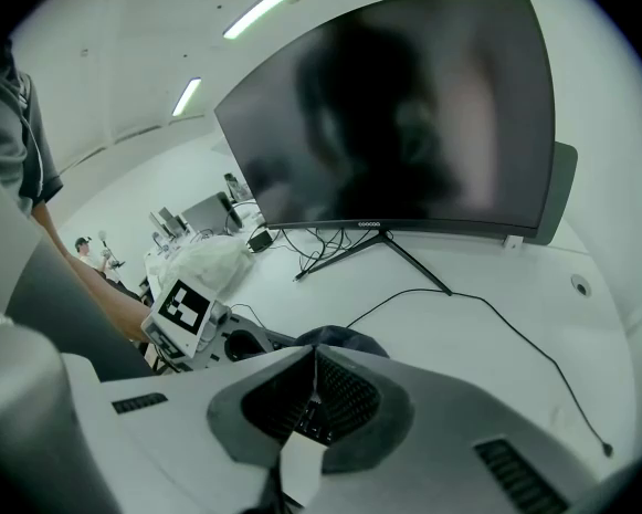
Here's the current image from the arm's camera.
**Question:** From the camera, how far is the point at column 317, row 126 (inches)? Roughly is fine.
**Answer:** 10 inches.

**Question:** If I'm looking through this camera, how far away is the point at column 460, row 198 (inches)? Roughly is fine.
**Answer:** 8 inches.

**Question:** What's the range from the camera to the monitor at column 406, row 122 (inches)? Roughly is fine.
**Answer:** 7 inches.

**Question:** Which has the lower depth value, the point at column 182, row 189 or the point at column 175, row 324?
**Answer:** The point at column 175, row 324.

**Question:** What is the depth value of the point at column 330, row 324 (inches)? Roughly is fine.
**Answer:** 12 inches.

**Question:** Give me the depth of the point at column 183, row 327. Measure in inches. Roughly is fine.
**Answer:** 6 inches.

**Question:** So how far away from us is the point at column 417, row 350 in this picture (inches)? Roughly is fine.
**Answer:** 9 inches.

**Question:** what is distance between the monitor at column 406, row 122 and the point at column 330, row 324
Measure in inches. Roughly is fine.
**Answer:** 14 inches.

